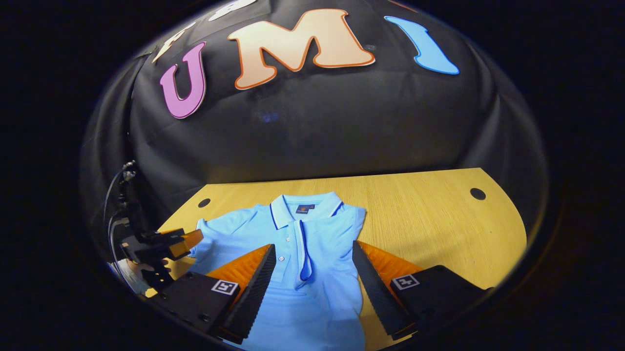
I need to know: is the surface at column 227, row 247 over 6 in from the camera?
Yes.
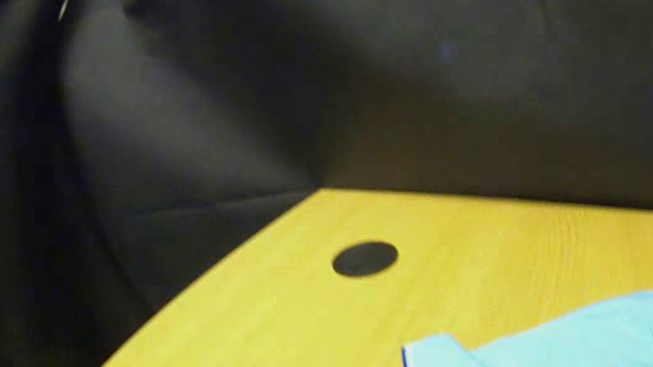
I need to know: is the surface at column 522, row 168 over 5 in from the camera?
Yes.
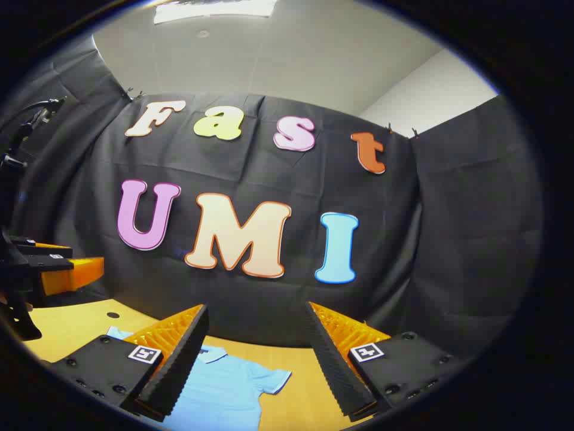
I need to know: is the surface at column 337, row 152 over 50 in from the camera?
No.
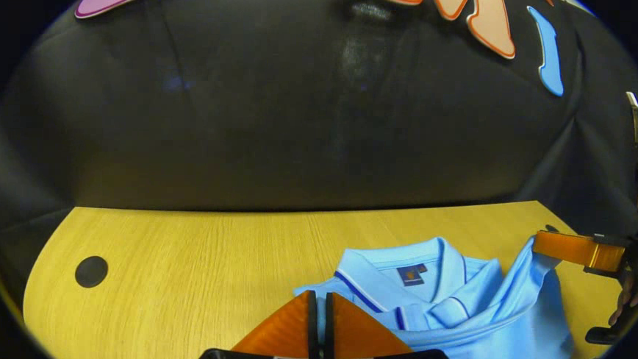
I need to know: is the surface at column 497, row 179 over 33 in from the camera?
No.
